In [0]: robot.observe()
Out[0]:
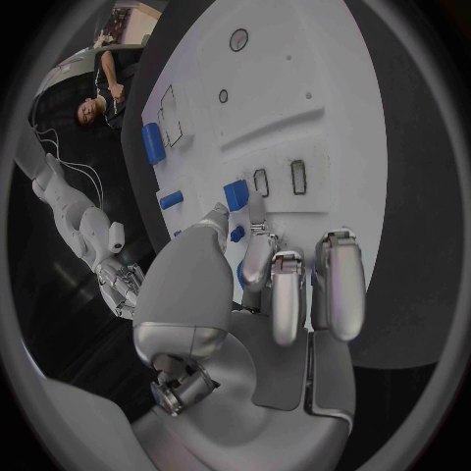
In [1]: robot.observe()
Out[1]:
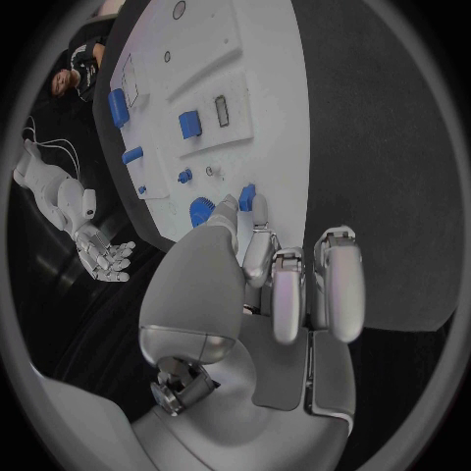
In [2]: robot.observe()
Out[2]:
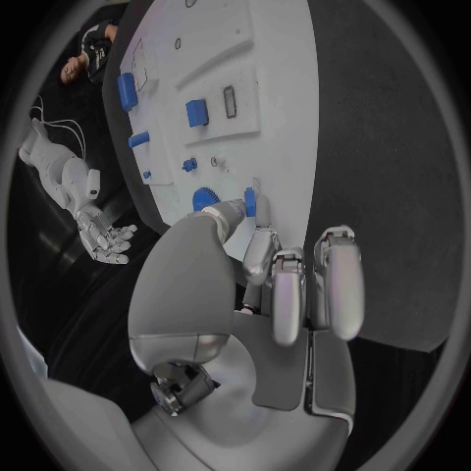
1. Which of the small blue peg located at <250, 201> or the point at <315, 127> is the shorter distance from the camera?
The point at <315, 127>.
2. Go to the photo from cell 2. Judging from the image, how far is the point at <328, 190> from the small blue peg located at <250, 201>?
8 centimeters.
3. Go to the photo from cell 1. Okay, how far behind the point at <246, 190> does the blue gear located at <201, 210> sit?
6 centimeters.
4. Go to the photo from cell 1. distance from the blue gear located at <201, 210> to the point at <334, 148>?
17 centimeters.
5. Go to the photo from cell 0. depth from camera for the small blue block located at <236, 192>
12 centimeters.
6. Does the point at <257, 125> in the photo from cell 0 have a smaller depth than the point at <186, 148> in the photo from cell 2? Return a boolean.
True
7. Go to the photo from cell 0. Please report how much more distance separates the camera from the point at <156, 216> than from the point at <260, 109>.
29 centimeters.
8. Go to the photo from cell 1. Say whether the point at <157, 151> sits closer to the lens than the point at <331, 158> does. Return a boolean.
False
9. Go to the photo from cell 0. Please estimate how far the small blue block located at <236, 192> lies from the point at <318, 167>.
7 centimeters.
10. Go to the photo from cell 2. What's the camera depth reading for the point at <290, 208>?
13 centimeters.
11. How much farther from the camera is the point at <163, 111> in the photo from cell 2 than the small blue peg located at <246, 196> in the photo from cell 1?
3 centimeters.
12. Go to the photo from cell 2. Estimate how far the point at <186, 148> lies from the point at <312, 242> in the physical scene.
20 centimeters.
